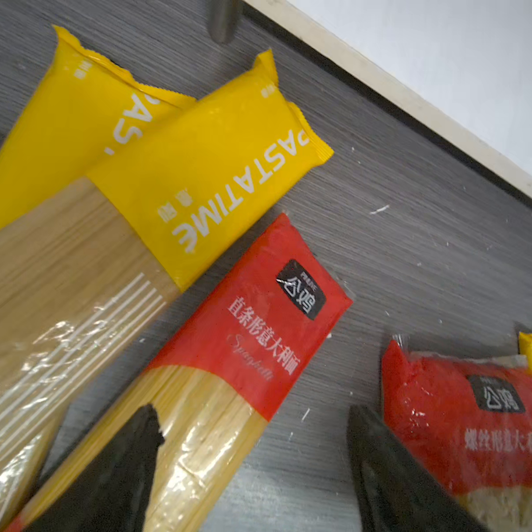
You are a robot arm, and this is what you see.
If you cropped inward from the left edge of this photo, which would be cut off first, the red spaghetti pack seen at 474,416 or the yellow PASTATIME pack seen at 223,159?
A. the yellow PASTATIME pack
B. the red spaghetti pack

A. the yellow PASTATIME pack

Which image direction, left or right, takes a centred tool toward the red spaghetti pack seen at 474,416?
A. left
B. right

B. right

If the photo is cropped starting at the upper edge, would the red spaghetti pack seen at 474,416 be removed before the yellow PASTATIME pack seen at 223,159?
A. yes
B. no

B. no

